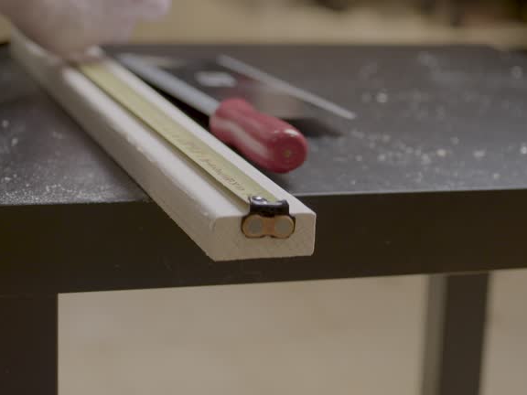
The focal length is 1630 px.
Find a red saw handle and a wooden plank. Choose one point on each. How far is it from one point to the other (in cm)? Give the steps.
Red saw handle: at (259, 136), depth: about 95.1 cm
Wooden plank: at (167, 165), depth: about 87.6 cm
Offset in the image plane: about 5.1 cm
Depth offset = 95.1 - 87.6 = 7.5 cm
Total distance = sqrt(offset in the image plane^2 + depth offset^2) = sqrt(5.1^2 + 7.5^2) = 9.1 cm
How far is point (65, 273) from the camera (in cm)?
88.0
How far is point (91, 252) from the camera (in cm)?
88.4
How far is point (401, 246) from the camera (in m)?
0.938
